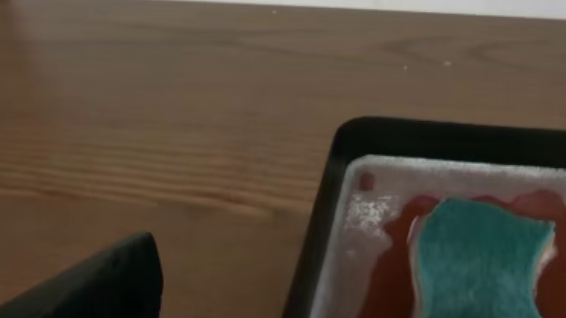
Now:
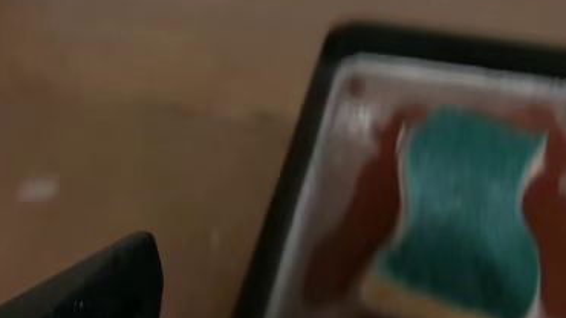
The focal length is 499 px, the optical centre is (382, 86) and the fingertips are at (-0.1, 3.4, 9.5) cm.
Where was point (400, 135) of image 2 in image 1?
[410, 227]
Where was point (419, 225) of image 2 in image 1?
out of view
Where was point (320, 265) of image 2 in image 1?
out of view
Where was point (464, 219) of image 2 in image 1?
[477, 311]
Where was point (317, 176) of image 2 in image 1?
[331, 275]
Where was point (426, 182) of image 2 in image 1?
[437, 274]
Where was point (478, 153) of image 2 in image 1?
[487, 242]
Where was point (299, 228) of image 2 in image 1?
out of view
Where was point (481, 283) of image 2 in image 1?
out of view
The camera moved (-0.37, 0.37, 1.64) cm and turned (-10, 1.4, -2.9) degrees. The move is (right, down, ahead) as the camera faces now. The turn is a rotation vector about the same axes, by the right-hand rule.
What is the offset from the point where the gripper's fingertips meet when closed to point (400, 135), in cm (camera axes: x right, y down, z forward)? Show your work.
In image 1: (410, 227)
Lens distortion: small
With the camera's turn undone = (410, 227) rotated by (10, -1.4, 2.9) degrees = (392, 137)
Disparity in x = 392 - 400 = -8 px, too small to triangulate
Depth by eye ~ 30.4 cm
Right of the camera = (x - centre x) * depth / focal length = (400 - 382) * 30.4 / 499 = 1.1 cm
Down from the camera = (y - centre y) * depth / focal length = (135 - 86) * 30.4 / 499 = 3.0 cm
Offset = (right, down, depth) - fingertips = (1.1, 3.0, 30.4) - (-0.1, 3.4, 9.5) = (1.2, -0.4, 20.9) cm
Between the fingers? no
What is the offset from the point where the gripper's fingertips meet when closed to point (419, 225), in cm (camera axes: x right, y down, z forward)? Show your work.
In image 1: out of view, so can't triangulate
Depth by eye ~ 23.3 cm
Right of the camera = (x - centre x) * depth / focal length = (419 - 382) * 23.3 / 499 = 1.7 cm
Down from the camera = (y - centre y) * depth / focal length = (225 - 86) * 23.3 / 499 = 6.5 cm
Offset = (right, down, depth) - fingertips = (1.7, 6.5, 23.3) - (-0.1, 3.4, 9.5) = (1.8, 3.1, 13.8) cm
Between the fingers? no
